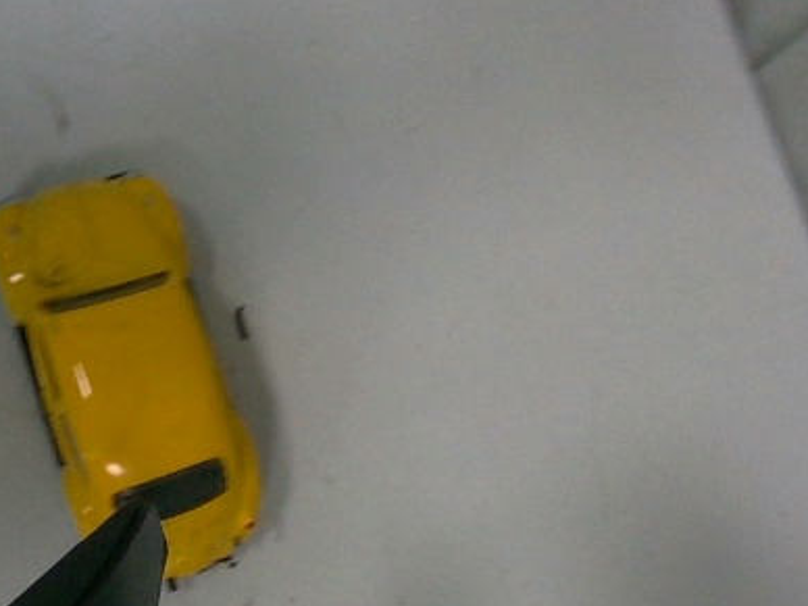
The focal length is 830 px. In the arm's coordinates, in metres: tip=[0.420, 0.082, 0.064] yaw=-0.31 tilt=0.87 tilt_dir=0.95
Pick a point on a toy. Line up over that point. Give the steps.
Toy: pixel (119, 361)
Where the gripper would land: (254, 536)
Error right in the image ≈ -0.038 m
Error up in the image ≈ 0.037 m
Image right, in the arm's axes = (cos(yaw), sin(yaw)) = (cos(-0.31), sin(-0.31)) = (0.952, -0.305)
Image up, in the arm's axes = (-sin(yaw), cos(yaw)) = (0.305, 0.952)
Move = error right × image right + error up × image up = -0.038 × (0.952, -0.305) + 0.037 × (0.305, 0.952) = (-0.025, 0.047) m
Target = tip + move = (0.420, 0.082) + (-0.025, 0.047) = (0.395, 0.129) m
Distance to move = √((-0.025)² + 0.047²) = 0.053 m
Lined up to begin with (within 0.02 m)? 0.053 ≥ 0.02, so no
